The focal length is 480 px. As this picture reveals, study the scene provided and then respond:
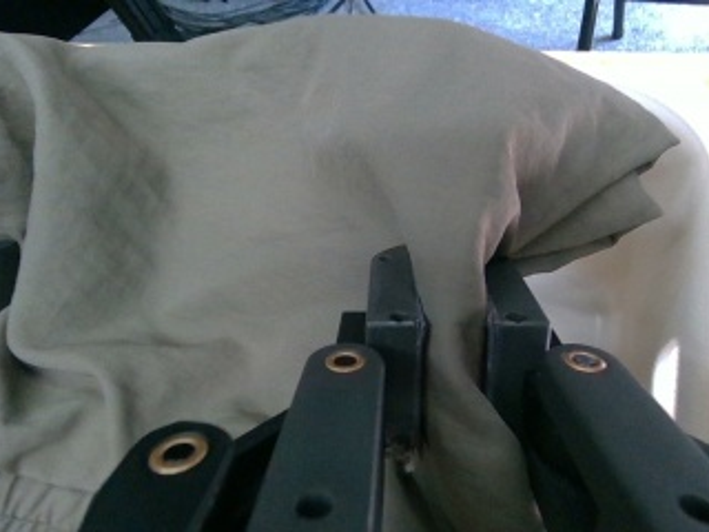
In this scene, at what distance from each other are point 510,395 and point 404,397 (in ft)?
0.056

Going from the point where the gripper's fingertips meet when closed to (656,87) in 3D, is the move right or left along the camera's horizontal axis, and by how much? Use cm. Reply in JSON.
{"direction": "right", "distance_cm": 13.6}

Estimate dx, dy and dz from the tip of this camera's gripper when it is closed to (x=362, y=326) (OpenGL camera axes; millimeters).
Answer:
(-16, -5, 23)

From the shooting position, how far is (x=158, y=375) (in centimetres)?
13.6

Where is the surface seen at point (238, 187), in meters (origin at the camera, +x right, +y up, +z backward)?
(-0.040, 0.027, -0.169)

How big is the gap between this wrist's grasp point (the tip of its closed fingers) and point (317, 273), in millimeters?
47

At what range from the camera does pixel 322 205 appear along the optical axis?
150mm

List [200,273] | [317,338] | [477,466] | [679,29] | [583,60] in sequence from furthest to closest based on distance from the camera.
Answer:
1. [679,29]
2. [583,60]
3. [200,273]
4. [317,338]
5. [477,466]

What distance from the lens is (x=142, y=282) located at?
6.27 inches

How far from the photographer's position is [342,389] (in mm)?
65

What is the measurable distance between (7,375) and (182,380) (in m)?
0.046

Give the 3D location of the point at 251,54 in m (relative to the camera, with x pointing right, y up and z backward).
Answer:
(-0.034, 0.071, -0.165)

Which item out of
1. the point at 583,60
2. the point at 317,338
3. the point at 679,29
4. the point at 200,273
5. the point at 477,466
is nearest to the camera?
the point at 477,466

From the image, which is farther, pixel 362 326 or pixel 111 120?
pixel 111 120

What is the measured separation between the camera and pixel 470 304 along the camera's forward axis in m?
0.084

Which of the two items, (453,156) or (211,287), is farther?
(211,287)

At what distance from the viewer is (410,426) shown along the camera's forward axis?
79 mm

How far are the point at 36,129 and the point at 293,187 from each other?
8.3 cm

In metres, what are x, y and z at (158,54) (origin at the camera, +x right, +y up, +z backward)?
(-0.070, 0.076, -0.177)

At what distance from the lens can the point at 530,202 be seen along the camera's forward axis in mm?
95

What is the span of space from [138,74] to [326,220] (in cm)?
9.1

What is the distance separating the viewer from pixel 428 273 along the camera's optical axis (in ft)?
0.291

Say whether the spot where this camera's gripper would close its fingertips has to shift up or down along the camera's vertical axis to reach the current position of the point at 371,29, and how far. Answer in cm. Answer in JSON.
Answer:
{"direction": "up", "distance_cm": 7.2}

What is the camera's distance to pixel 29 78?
0.551 feet

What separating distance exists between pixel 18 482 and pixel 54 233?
68 mm

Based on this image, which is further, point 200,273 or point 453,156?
point 200,273

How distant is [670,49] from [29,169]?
1.212 m
